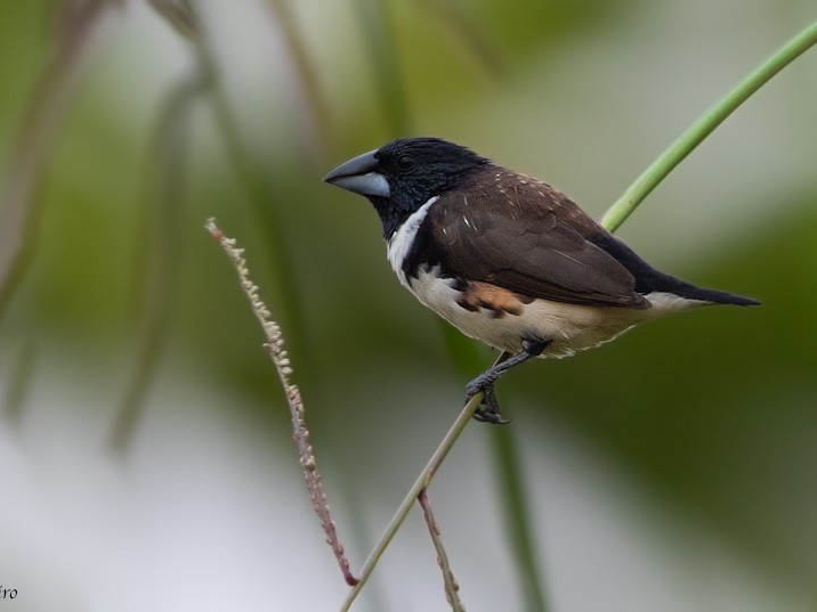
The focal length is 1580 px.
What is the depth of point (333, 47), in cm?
52.9
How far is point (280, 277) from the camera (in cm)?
52.0
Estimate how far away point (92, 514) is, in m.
0.516
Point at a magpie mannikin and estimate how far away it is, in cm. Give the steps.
Pixel: (509, 258)
Endpoints: (338, 169), (755, 302)
Size in pixels = sqrt((755 - 338)**2 + (302 - 169)**2) = 438 px
Physical size ~ 11.2 cm
Distance from the camera = focal length * physical size / size in pixels = 1580 * 11.2 / 438 = 40.4 cm
